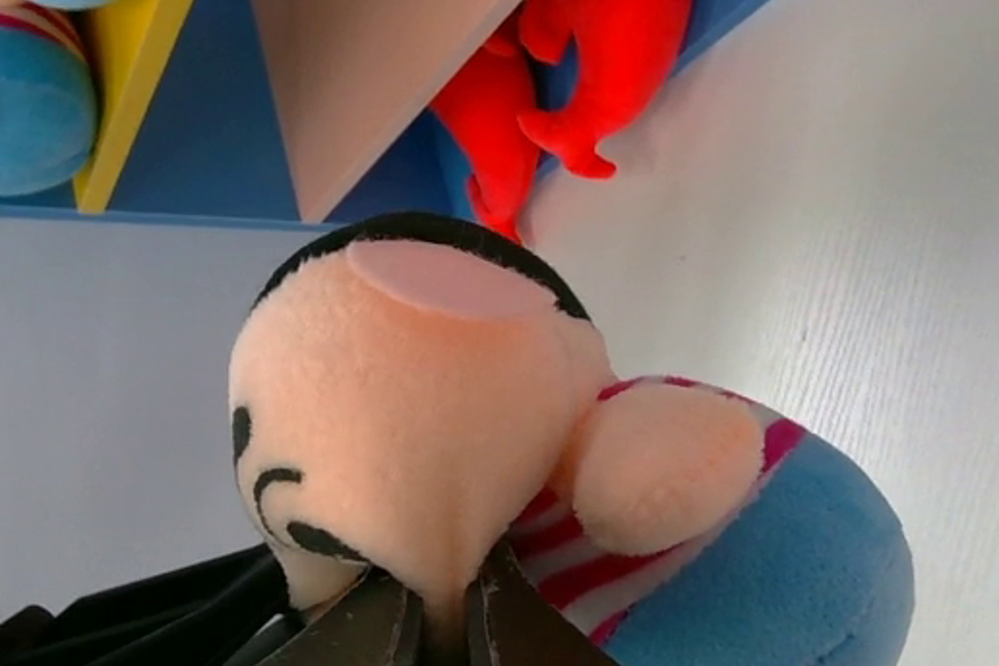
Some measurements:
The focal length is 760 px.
To center the gripper on the yellow board seen at (132,31), go left or right?
Left
How far forward of the tool tip is the yellow board seen at (132,31), along the tool axis?
About 24.0 centimetres
Determine how far the end effector tips are from the toy seen at (428,407).
About 5.1 centimetres
